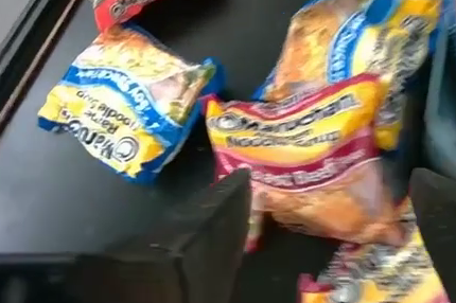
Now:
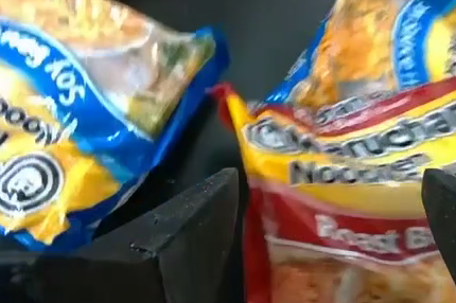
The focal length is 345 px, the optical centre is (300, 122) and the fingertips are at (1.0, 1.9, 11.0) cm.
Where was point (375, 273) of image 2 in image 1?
[275, 197]
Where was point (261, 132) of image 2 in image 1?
[219, 121]
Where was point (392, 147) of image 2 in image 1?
[300, 125]
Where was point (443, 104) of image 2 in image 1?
[339, 96]
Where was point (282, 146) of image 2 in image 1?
[232, 127]
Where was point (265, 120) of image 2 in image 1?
[226, 113]
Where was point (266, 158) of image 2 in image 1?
[216, 135]
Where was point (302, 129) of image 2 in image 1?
[253, 117]
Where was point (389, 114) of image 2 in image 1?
[308, 105]
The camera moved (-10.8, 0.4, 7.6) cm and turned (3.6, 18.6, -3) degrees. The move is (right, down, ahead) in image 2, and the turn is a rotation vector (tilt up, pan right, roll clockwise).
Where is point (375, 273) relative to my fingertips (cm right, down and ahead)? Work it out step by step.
Match in image 1: (275, 197)
Lens distortion: small
Corrected for the turn = (275, 197) rotated by (-3.6, -18.6, 3) degrees = (149, 223)
Shift in x = 149 - 375 = -226 px
Pixels from centre = 149 - 300 = -151 px
Depth = (focal length × move right - pixels from centre × move ahead) / shift = (345 × (-10.8) - (-151) × 7.6) / (-226) = (-3726 - (-1147.6)) / (-226) = -2578.4 / (-226) = 11.4 cm
Right of the camera = (x - centre x) × depth / focal length = (375 - 300) × 11.4 / 345 = 2.5 cm
Down from the camera = (y - centre y) × depth / focal length = (273 - 122) × 11.4 / 345 = 5.0 cm
From the fingertips = (right, down, depth) - fingertips = (2.5, 5.0, 11.4) - (1.0, 1.9, 11.0) = (1.5, 3.1, 0.4) cm
Would closing now pinch that exact spot? no
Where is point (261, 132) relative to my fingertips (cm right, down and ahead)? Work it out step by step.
Match in image 1: (219, 121)
Lens distortion: small
Corrected for the turn = (219, 121) rotated by (-3.6, -18.6, 3) degrees = (85, 136)
Shift in x = 85 - 261 = -176 px
Pixels from centre = 85 - 300 = -215 px
Depth = (focal length × move right - pixels from centre × move ahead) / shift = (345 × (-10.8) - (-215) × 7.6) / (-176) = (-3726 - (-1634)) / (-176) = -2092 / (-176) = 11.9 cm
Right of the camera = (x - centre x) × depth / focal length = (261 - 300) × 11.9 / 345 = -1.3 cm
Down from the camera = (y - centre y) × depth / focal length = (132 - 122) × 11.9 / 345 = 0.3 cm
From the fingertips = (right, down, depth) - fingertips = (-1.3, 0.3, 11.9) - (1.0, 1.9, 11.0) = (-2.3, -1.6, 0.9) cm
Would closing now pinch that exact spot? maybe
